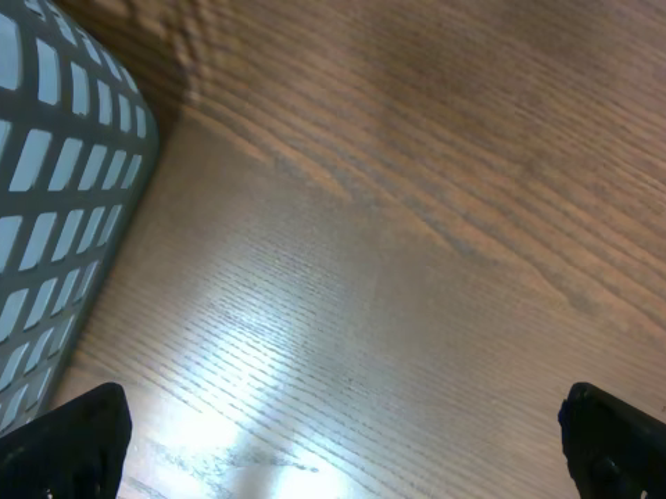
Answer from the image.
Seen from the camera, the point at (x=636, y=47) lies at a depth of 28cm.
The point at (x=197, y=36) lies at a distance from the point at (x=257, y=39) of about 4cm.
The point at (x=307, y=344) sits 31cm from the camera.
Measured in 3D, the distance from the point at (x=541, y=124) to the point at (x=636, y=47) is 8cm.
The camera is separated from the point at (x=257, y=39) by 30cm.
Straight-line distance, the point at (x=164, y=301) to the point at (x=307, y=344): 10cm.
In camera coordinates, the point at (x=197, y=36) has a depth of 30cm.
